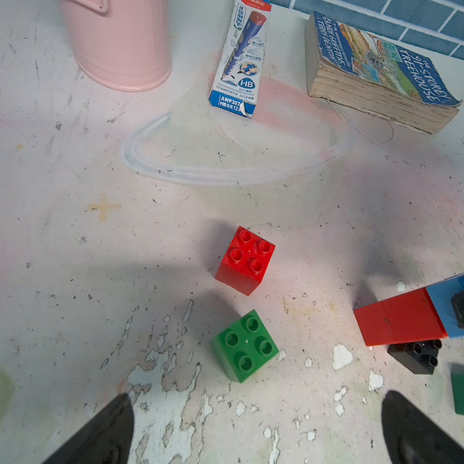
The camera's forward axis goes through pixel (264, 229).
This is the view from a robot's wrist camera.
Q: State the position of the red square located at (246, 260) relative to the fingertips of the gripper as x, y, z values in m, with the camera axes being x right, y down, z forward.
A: [-0.008, -0.042, 0.095]
